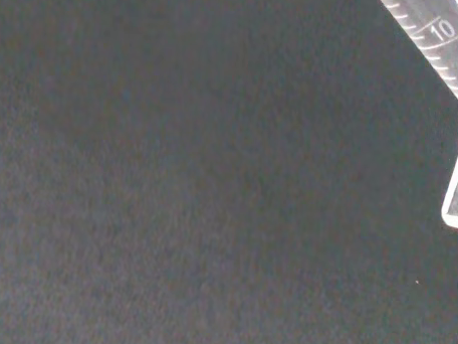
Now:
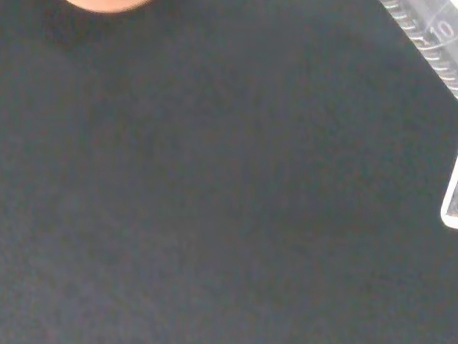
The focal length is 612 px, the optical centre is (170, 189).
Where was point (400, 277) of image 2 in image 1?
[390, 169]
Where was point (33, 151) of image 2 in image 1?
out of view
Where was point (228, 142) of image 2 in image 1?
[219, 15]
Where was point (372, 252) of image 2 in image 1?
[364, 143]
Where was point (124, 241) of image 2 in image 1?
[99, 122]
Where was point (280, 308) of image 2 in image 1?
[264, 198]
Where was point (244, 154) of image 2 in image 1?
[236, 30]
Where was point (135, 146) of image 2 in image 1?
[114, 14]
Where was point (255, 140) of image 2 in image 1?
[249, 14]
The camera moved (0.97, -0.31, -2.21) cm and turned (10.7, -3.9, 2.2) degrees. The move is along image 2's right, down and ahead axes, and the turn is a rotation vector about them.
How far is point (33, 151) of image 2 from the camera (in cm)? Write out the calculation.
In image 1: out of view, so can't triangulate
Depth by eye ≈ 30.6 cm
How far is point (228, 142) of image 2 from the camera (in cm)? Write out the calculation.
In image 1: (219, 15)
Lens distortion: small
Without the rotation = (219, 15) rotated by (-10.7, 3.9, -2.2) degrees = (254, 130)
Shift in x = 254 − 228 = 26 px
Pixels from centre = 254 − 170 = 84 px
Depth = (focal length × move right − pixels from centre × move ahead) / shift = (612 × 0.97 − 84 × (-2.21)) / 26 = (593.64 − (-185.64)) / 26 = 779.28 / 26 = 30.0 cm
